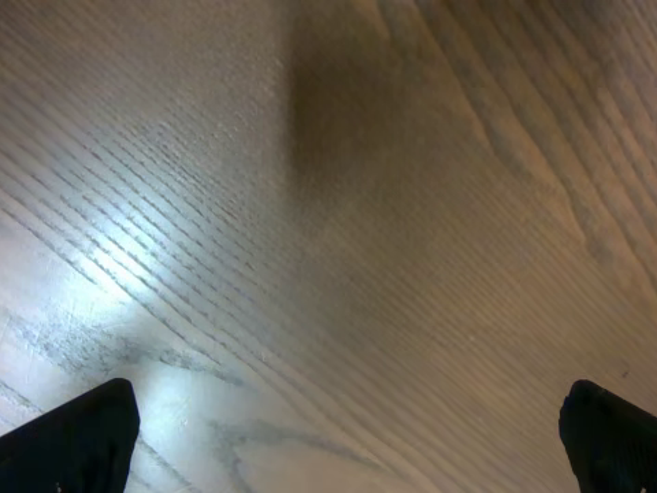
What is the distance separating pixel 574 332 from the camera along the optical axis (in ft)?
0.881

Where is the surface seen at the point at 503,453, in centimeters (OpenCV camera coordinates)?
(11.6, 13.7, 28.7)

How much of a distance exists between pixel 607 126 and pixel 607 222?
5.5 centimetres

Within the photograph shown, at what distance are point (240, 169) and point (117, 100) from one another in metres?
0.060

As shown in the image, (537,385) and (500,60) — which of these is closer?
(500,60)

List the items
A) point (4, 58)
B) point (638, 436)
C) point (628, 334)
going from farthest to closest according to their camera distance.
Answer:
point (628, 334)
point (4, 58)
point (638, 436)

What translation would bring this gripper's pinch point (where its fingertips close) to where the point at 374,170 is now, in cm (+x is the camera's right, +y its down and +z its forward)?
(2.0, -7.2, 12.9)

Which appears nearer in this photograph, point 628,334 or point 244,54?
point 244,54

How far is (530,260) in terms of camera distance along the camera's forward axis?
251 mm

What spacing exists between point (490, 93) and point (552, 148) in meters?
0.047

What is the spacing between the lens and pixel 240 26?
0.199 m

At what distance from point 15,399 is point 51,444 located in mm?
203

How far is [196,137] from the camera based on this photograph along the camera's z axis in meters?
0.209

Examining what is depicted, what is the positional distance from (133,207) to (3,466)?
165 mm

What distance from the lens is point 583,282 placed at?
0.260m

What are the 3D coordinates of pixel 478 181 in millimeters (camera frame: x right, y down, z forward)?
(80, -35, 233)

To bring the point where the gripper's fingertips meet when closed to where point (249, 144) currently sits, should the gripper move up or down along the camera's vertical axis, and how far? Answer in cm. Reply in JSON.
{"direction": "up", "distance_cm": 8.2}

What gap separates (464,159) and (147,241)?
0.541 feet

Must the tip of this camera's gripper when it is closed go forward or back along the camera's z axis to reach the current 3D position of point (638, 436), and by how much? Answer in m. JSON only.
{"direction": "back", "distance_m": 0.027}

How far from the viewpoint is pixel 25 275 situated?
0.216 metres

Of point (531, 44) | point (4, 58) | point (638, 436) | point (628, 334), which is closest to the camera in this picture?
point (638, 436)

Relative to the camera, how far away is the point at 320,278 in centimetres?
23.6

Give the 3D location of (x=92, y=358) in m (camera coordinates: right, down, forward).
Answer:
(-0.121, 0.057, 0.231)

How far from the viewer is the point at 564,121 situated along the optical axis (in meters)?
0.231

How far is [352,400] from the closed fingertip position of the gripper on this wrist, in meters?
0.174

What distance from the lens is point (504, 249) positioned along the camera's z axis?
0.246 m

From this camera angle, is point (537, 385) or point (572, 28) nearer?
point (572, 28)
